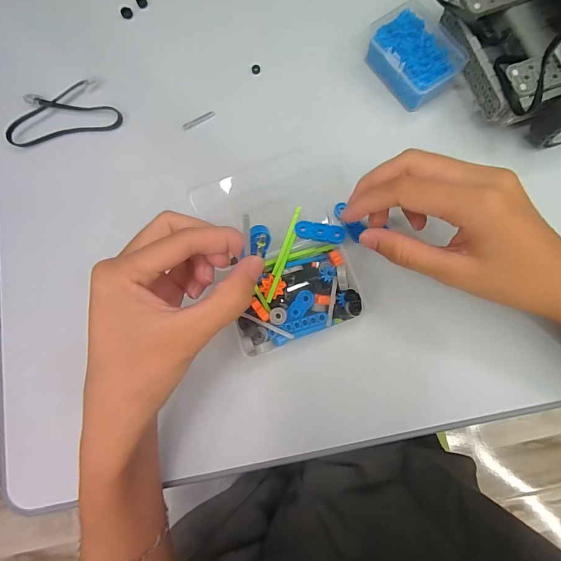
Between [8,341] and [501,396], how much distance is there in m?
0.38

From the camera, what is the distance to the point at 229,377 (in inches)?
10.78

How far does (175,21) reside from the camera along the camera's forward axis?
12.70 inches

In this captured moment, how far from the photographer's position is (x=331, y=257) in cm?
26.8

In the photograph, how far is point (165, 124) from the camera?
304mm

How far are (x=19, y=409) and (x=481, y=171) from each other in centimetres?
36.9

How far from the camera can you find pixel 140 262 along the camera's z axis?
0.17m

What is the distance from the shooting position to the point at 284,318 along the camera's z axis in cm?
25.5

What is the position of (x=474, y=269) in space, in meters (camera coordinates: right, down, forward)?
(0.110, -0.007, 0.198)

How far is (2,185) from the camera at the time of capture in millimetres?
297

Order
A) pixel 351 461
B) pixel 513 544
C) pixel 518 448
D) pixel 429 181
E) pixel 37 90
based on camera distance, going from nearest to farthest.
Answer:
pixel 429 181
pixel 513 544
pixel 37 90
pixel 351 461
pixel 518 448

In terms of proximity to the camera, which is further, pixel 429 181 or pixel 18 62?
pixel 18 62

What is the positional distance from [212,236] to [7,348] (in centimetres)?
21.6

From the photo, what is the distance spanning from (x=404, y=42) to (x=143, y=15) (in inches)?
9.78

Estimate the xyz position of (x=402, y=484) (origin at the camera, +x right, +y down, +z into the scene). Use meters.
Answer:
(0.118, 0.195, 0.349)

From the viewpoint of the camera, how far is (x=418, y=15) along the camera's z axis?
11.00 inches

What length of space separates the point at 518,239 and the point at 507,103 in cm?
13.5

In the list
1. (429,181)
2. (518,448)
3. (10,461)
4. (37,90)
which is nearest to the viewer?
(429,181)

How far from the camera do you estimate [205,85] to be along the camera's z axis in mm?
311

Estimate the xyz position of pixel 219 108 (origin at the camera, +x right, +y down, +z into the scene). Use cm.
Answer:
(-5.5, -15.8, 30.6)

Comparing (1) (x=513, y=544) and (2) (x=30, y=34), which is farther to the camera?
(2) (x=30, y=34)

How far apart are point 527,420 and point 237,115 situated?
3.089 feet

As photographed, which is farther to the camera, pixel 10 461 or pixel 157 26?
pixel 157 26
